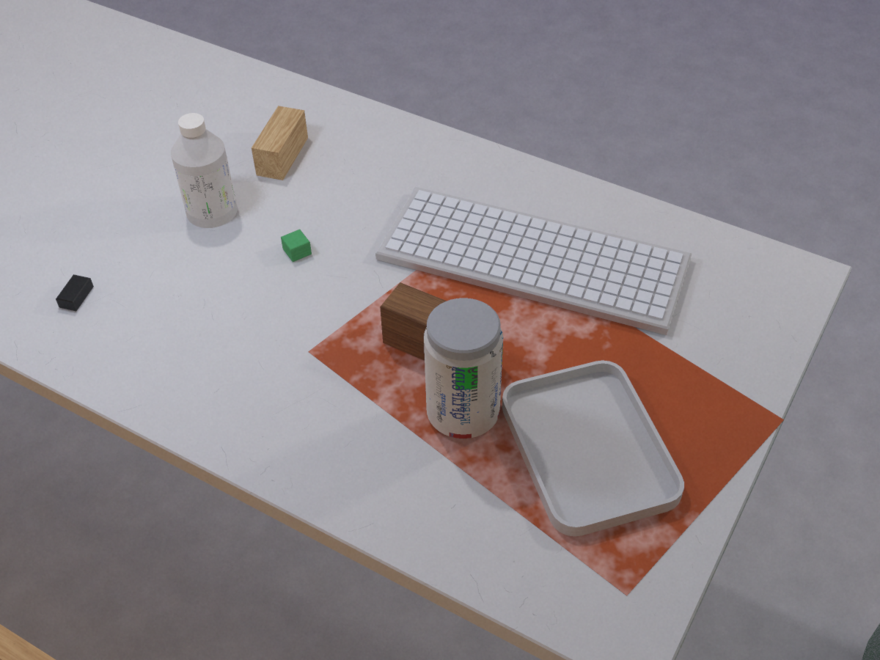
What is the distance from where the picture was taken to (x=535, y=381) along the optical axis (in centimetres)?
114.5

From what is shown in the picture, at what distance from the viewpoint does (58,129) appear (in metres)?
1.471

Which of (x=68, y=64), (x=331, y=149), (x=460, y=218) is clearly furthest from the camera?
(x=68, y=64)

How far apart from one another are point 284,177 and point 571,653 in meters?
0.735

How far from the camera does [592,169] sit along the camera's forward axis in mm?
2602

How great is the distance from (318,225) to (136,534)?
2.901 ft

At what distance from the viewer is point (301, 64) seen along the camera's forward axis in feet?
9.558

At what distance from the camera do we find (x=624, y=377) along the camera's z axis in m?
1.143

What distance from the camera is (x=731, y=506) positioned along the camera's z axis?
105.5 centimetres

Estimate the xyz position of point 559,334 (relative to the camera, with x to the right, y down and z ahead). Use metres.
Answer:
(0.136, 0.005, 1.208)

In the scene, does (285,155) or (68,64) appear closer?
(285,155)

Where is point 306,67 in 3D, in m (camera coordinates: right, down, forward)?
(-0.366, -0.719, 2.904)

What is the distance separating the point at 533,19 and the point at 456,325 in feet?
7.275

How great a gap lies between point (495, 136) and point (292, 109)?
1.333 meters

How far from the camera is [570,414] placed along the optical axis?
3.701 feet

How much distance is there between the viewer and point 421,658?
177.3 cm

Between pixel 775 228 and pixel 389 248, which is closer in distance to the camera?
pixel 389 248
